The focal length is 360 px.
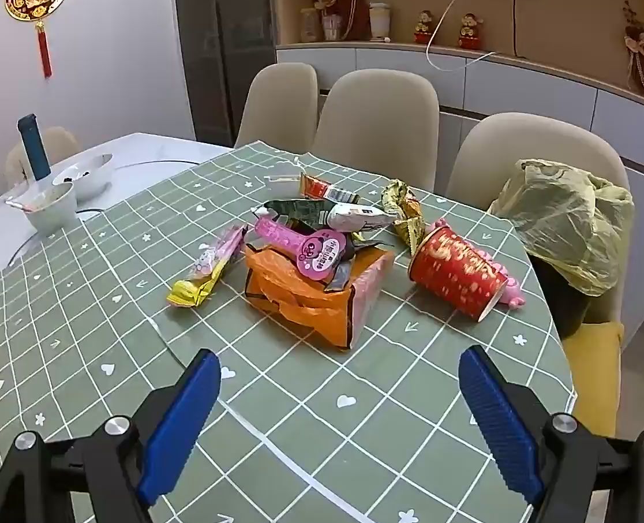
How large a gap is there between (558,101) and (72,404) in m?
1.214

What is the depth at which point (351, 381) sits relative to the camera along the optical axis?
0.282 m

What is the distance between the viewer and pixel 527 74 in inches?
31.40

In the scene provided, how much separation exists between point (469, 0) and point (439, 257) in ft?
4.125

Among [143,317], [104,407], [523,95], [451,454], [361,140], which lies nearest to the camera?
[451,454]

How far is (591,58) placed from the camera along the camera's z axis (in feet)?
2.640

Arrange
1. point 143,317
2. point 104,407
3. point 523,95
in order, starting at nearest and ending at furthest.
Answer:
point 104,407 < point 143,317 < point 523,95

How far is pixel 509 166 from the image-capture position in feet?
1.880

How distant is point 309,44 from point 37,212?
3.913 feet

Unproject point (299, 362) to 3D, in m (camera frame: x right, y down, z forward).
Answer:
(-0.020, 0.088, 0.302)

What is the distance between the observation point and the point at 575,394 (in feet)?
0.814

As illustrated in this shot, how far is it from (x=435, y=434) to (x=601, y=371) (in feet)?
1.523

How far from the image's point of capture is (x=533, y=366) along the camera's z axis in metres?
0.272

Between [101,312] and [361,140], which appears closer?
[101,312]

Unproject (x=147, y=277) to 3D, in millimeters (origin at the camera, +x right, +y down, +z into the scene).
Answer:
(-220, 20, 409)

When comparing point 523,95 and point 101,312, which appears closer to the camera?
point 101,312

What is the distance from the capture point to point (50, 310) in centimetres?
36.6

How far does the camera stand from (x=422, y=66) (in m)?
1.004

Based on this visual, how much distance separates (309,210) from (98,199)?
530 millimetres

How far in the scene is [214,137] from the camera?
1960 millimetres

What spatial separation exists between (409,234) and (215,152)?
0.548 metres

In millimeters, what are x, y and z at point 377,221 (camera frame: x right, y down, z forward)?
(56, -41, 361)

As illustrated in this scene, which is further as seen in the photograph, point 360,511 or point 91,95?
point 91,95
